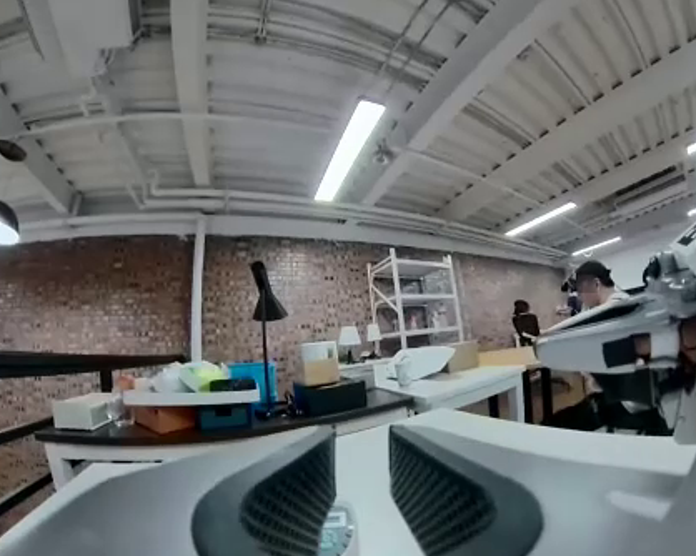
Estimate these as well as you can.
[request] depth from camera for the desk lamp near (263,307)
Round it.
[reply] It's roughly 0.8 m from the lens.
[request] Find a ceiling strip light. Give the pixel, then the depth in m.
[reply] (353,152), 1.9 m
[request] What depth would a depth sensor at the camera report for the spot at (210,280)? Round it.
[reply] Its depth is about 2.6 m.
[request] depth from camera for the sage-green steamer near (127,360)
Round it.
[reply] No sage-green steamer in view, so I can't say.
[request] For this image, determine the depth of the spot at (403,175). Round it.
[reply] The camera is 3.0 m from the spot at (403,175).
